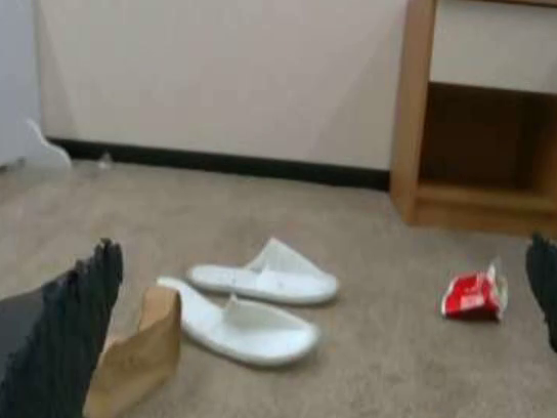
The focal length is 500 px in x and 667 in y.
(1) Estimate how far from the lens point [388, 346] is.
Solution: 734 mm
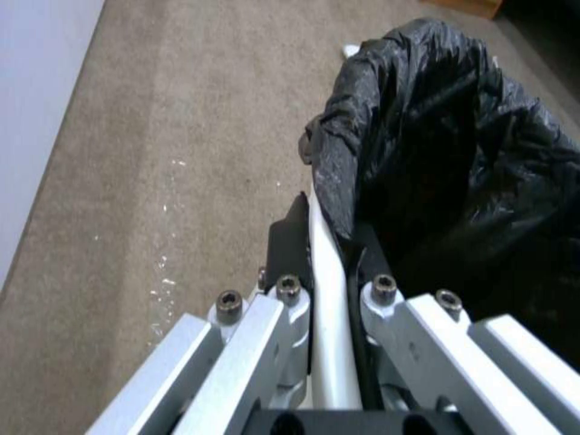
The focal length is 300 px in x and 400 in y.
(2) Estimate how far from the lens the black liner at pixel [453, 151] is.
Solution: 184 mm
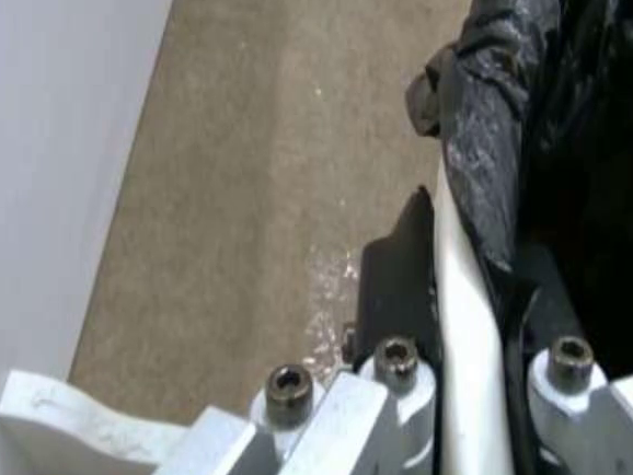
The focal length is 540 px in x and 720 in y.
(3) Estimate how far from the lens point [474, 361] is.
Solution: 97 mm
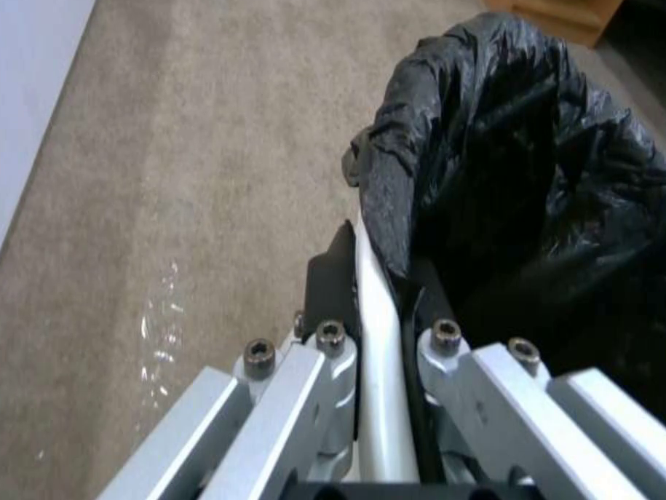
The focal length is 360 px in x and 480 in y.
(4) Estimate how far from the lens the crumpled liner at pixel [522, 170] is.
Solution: 183 mm
